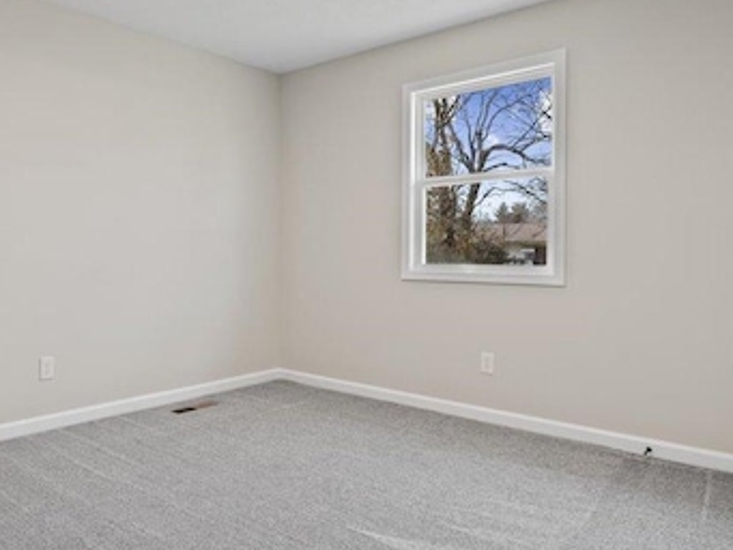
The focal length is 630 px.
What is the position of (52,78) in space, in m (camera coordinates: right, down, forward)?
(-1.83, -1.14, 3.44)

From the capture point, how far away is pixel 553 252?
3.73 m

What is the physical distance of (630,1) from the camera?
3.44 meters

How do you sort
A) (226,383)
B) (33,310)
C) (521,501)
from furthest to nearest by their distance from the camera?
(226,383), (33,310), (521,501)

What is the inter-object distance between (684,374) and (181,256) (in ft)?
9.95

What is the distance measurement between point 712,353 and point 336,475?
6.21 feet

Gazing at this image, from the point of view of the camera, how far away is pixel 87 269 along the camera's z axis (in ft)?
12.0

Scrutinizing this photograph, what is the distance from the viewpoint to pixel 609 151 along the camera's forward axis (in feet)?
11.6

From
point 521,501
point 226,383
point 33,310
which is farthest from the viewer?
point 226,383

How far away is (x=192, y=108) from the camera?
4.30 meters

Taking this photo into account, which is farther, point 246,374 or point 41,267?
point 246,374

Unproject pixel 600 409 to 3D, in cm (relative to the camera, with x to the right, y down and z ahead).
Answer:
(122, 71, 358)

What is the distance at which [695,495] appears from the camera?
2921mm

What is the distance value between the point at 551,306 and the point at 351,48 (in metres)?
2.20

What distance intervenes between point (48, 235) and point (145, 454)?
1.39 metres

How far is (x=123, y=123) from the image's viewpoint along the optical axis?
3846 mm

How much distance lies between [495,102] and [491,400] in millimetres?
1840

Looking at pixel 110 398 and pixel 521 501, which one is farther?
pixel 110 398

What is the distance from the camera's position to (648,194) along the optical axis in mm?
3425

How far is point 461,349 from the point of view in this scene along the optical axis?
4.08m

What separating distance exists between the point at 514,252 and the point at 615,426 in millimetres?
1108

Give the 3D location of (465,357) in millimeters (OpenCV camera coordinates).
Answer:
(589, 513, 4068)

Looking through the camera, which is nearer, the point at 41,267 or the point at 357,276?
the point at 41,267
